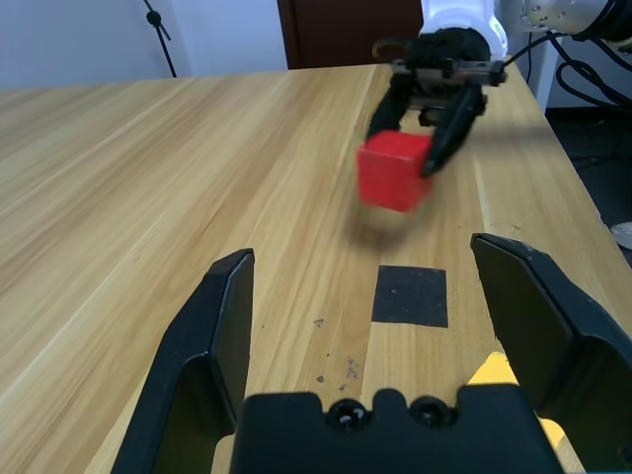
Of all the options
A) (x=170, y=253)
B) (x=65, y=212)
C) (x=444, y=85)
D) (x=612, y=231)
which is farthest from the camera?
(x=612, y=231)

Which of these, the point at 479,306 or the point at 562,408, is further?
the point at 479,306

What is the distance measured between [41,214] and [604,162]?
205.1 centimetres

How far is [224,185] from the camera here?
0.421 meters

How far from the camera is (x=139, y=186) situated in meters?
0.438

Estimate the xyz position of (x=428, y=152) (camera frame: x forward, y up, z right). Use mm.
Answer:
(252, 55, 72)

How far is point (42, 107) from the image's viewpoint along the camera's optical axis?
728mm

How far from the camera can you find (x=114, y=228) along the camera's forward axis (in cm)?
37.7

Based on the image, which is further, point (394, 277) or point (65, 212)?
point (65, 212)

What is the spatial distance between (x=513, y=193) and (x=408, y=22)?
62.09 inches

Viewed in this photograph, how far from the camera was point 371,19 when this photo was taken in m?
1.675

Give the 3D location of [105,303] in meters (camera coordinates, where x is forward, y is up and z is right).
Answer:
(0.296, -0.050, -0.163)

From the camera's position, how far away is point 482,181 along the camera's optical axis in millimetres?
373

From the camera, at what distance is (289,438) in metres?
0.056

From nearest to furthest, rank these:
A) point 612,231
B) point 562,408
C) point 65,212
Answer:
point 562,408, point 65,212, point 612,231

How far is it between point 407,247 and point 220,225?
6.71 inches

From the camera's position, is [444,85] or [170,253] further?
[170,253]

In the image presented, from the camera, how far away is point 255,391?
226 mm

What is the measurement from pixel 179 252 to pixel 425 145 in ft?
0.723

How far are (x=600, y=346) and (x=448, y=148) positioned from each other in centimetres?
20.4

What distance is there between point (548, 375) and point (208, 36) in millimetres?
2148

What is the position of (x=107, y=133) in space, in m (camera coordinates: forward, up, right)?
(0.578, 0.156, -0.314)

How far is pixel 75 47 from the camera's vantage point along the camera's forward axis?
51.88 inches
